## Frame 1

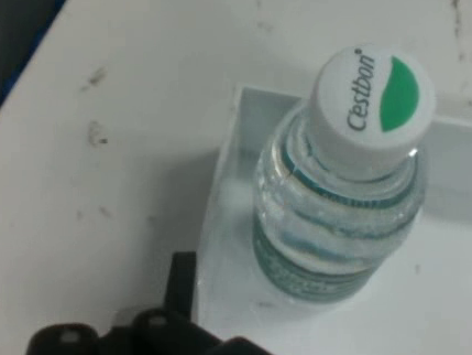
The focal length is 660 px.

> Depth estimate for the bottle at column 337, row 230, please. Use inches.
~9.7 inches.
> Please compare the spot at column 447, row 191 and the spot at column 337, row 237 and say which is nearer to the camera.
The spot at column 337, row 237.
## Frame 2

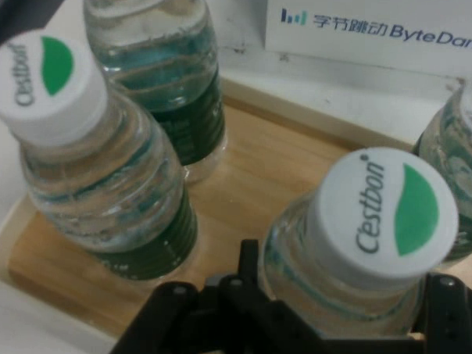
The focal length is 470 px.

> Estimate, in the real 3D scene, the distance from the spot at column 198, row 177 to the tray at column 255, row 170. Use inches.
~1.6 inches.
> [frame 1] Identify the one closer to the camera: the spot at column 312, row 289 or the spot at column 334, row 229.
The spot at column 334, row 229.
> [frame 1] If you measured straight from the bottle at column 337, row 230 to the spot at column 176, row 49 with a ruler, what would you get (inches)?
~7.9 inches.
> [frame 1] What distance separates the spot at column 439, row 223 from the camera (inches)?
~14.3 inches.
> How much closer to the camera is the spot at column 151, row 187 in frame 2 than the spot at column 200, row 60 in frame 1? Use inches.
8.5 inches.
